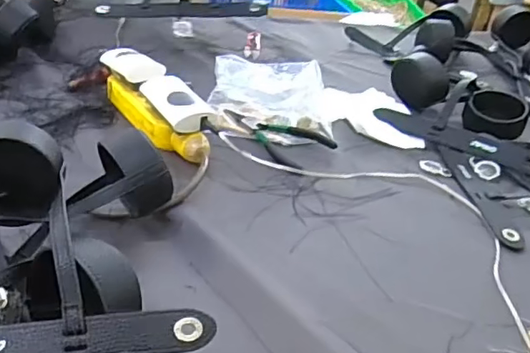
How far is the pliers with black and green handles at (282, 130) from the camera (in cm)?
66.0
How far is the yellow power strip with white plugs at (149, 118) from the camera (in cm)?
67.0
